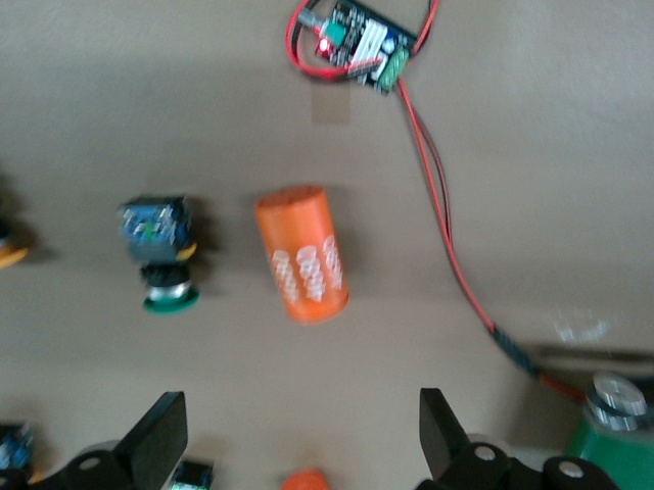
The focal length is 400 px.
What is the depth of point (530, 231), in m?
0.269
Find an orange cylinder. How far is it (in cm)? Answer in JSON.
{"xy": [293, 218], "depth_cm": 23.3}
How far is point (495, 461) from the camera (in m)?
0.100
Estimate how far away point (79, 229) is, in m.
0.287
